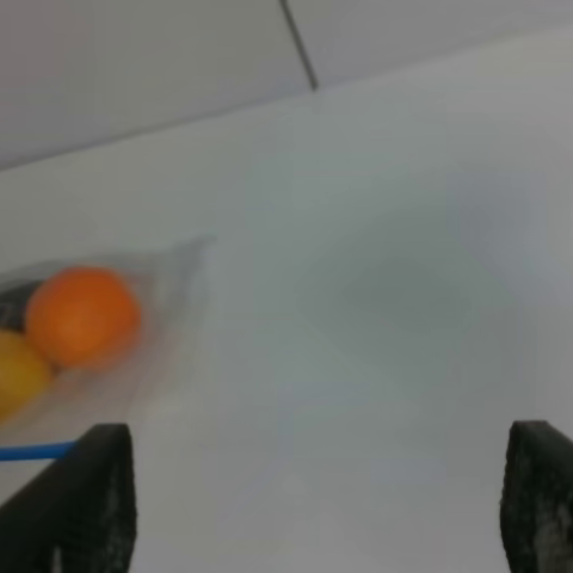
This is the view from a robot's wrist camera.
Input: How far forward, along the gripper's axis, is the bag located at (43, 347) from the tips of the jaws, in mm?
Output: Around 338 mm.
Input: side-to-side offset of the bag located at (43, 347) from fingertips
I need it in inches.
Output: 6.7 in left.
